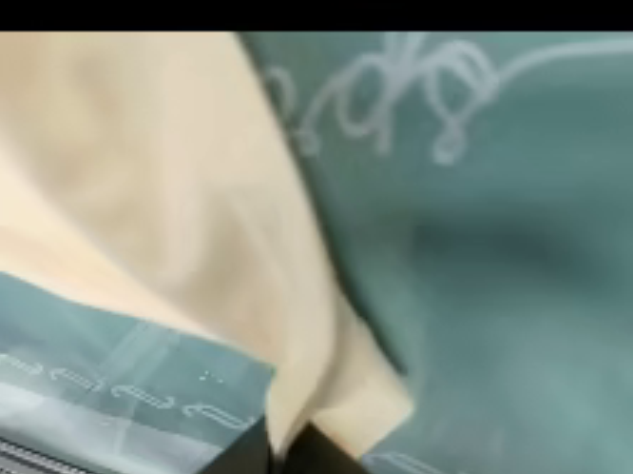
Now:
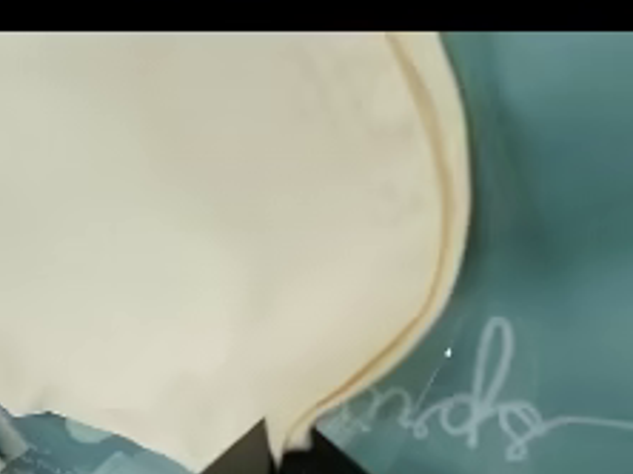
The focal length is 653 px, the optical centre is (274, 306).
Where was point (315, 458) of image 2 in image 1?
on the gripper
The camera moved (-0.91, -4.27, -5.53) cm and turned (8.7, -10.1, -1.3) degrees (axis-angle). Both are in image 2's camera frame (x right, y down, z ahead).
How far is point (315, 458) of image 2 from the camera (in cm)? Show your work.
In image 1: it moves with the camera, so can't triangulate
Depth by eye ≈ 16.0 cm
